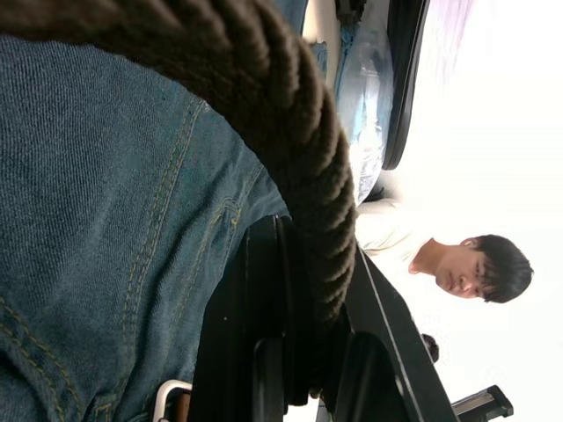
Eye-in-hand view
Input: camera to the surface at (x=80, y=282) longer than camera to the person at (x=457, y=258)?
A. Yes
B. No
Output: B.
Input: If I'm looking through this camera, how far away is the surface at (x=13, y=315)?
A. 11 centimeters
B. 16 centimeters
C. 8 centimeters
Output: A.
Input: Say how far the surface at (x=124, y=185) is from the person at (x=457, y=258).
A. 98 centimeters
B. 69 centimeters
C. 49 centimeters
D. 35 centimeters
Output: A.
Input: I'm wondering how far the surface at (x=391, y=21) is from the surface at (x=80, y=282).
A. 57 centimeters
B. 134 centimeters
C. 87 centimeters
Output: A.
Input: How much distance lies between the surface at (x=13, y=315) and the surface at (x=471, y=16), point to point?
A. 33 centimeters
B. 72 centimeters
Output: B.
Input: Is the surface at (x=471, y=16) more distant from the camera than 29 centimeters?
A. No
B. Yes
Output: B.
Input: Compare the depth of the surface at (x=124, y=185) and the surface at (x=62, y=402); which is closer to the camera?
A. the surface at (x=62, y=402)
B. the surface at (x=124, y=185)
Output: A.
